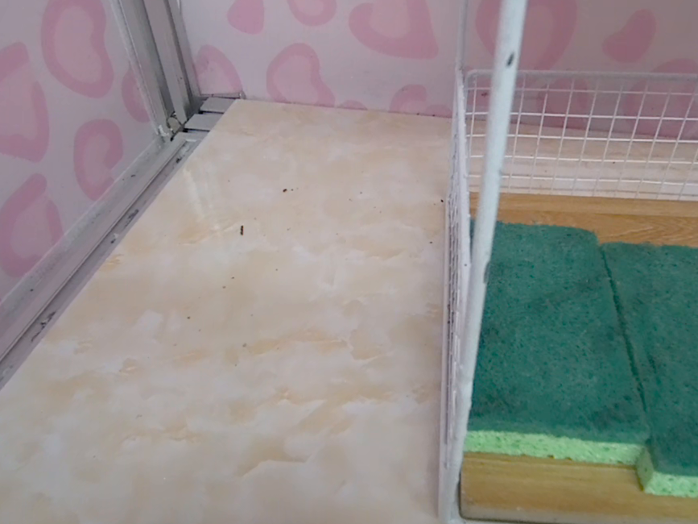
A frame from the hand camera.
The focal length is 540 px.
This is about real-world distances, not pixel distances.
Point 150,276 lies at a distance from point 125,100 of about 211 millimetres.
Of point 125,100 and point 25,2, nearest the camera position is point 25,2.
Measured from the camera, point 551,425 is 185 millimetres away.
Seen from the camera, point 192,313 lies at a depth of 289 millimetres.
